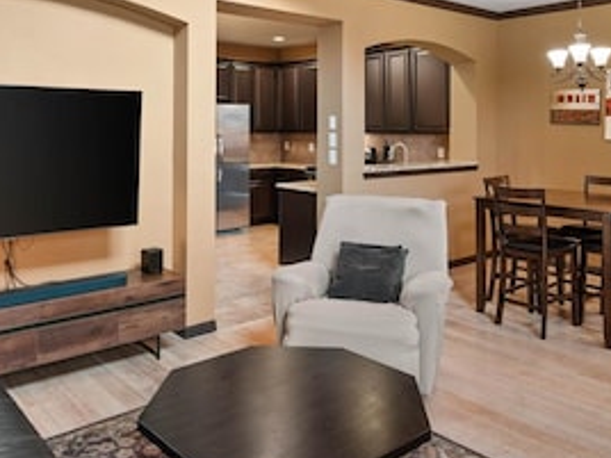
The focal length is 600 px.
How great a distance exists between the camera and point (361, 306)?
3.28 meters

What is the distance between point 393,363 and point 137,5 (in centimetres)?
256

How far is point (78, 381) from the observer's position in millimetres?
3551

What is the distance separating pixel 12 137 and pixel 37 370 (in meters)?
1.39

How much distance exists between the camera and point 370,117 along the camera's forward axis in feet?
24.4

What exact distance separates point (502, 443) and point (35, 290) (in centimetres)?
255

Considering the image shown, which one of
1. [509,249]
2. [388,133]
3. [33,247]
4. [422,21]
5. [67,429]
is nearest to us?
[67,429]

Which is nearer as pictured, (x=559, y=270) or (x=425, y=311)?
(x=425, y=311)

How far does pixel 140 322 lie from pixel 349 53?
2.66m

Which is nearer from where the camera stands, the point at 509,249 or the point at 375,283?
the point at 375,283

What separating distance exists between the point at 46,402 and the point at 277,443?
6.15 ft

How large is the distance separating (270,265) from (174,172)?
7.81 ft

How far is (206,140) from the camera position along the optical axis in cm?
407

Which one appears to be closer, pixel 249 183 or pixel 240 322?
pixel 240 322

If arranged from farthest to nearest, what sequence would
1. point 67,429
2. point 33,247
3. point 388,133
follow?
point 388,133, point 33,247, point 67,429

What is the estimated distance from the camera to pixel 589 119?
18.6 ft

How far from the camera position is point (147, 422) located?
2.06 metres

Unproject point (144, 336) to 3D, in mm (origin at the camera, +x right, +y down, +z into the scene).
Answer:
(-942, 596, 3699)

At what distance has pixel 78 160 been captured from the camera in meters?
3.44

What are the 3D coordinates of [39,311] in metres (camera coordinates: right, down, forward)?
(-1.41, 0.41, 3.32)

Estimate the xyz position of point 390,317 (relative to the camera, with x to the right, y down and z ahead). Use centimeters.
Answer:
(43, 42, 315)

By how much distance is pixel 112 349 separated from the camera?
3999 mm

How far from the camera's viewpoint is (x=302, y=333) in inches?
126
